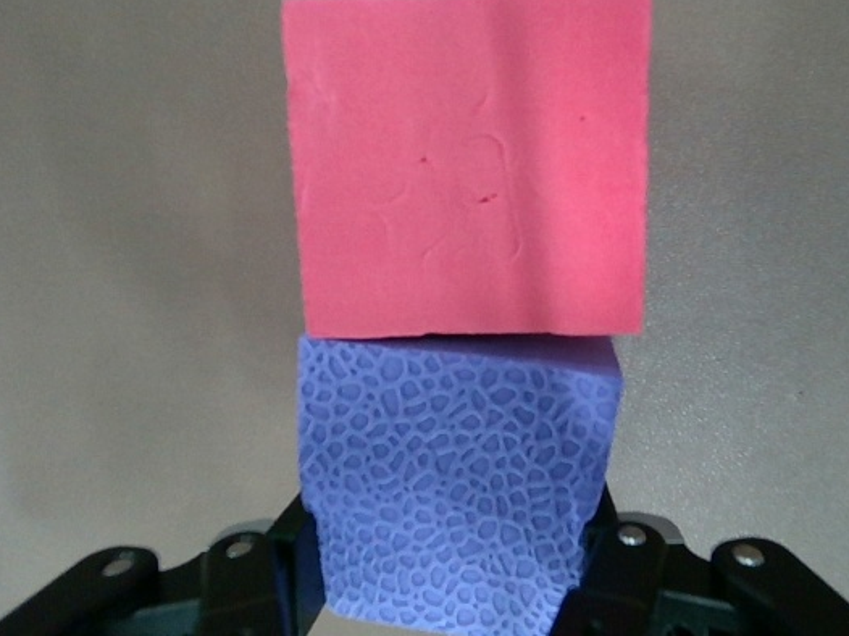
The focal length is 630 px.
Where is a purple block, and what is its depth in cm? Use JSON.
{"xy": [455, 451], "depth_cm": 11.4}
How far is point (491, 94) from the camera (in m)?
0.098
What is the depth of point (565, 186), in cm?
9.9
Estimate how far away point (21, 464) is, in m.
0.191
